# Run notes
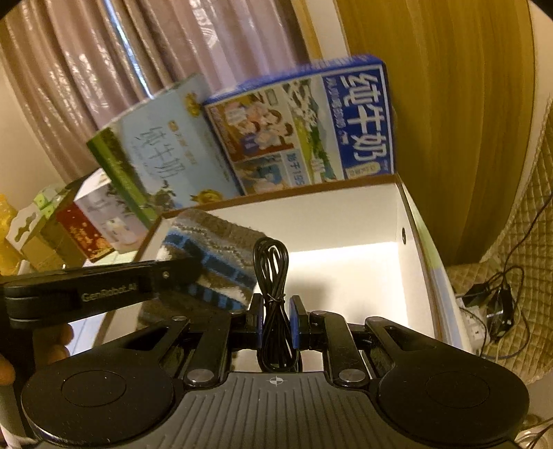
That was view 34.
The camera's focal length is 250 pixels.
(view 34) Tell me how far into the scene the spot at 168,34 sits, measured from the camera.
approx. 34 inches
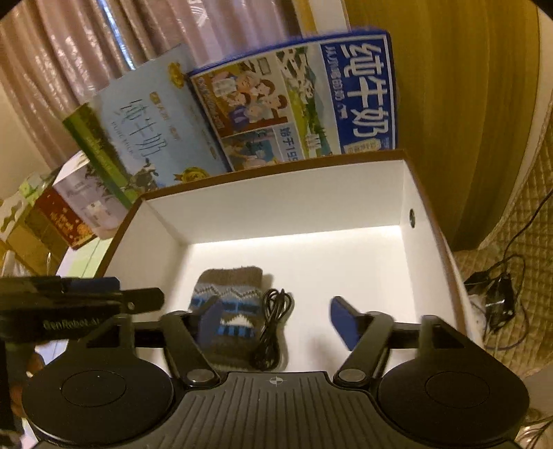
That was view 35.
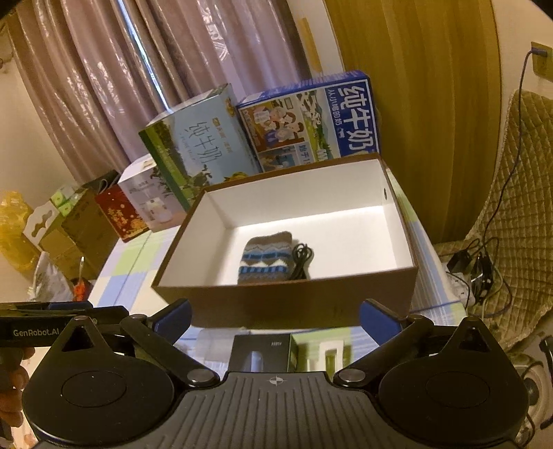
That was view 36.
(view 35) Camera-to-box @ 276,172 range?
approx. 11 inches
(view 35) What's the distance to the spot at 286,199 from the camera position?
approx. 12 inches
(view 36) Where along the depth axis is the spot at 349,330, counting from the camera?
approx. 13 inches
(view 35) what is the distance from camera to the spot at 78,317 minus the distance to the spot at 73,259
approx. -15 inches
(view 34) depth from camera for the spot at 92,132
approx. 46 inches
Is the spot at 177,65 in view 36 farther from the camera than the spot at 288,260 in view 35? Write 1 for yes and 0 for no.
1
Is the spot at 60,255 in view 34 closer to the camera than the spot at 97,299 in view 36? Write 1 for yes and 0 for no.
0
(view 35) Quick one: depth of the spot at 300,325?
approx. 11 inches
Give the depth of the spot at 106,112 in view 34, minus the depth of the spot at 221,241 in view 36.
23 inches
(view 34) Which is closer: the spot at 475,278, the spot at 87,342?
the spot at 87,342
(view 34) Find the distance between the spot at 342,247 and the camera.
approx. 14 inches
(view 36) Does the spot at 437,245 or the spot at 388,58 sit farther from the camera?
the spot at 437,245
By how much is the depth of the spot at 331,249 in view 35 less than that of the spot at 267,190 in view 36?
6 inches
